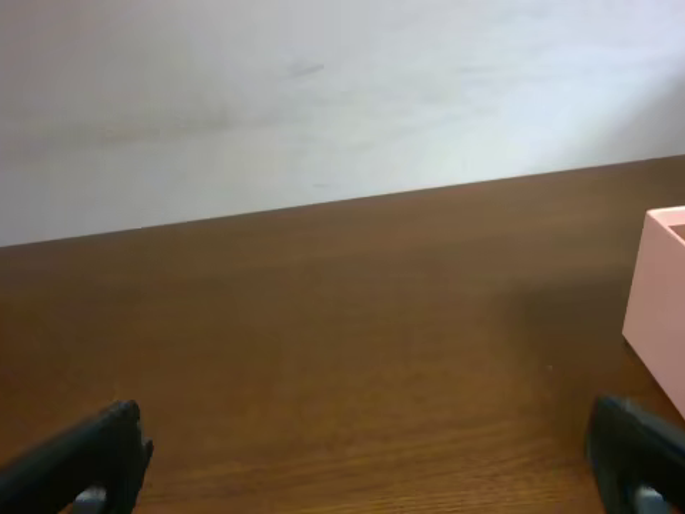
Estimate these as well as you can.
Which is nearer in depth, the spot at (177,481) or the spot at (428,49)?
the spot at (177,481)
the depth at the spot at (454,107)? Measure in inches.
around 22.5 in
Please determine how far apart the spot at (259,114) and the pale wall at (340,99) are. Measure in inches.
around 4.1 in
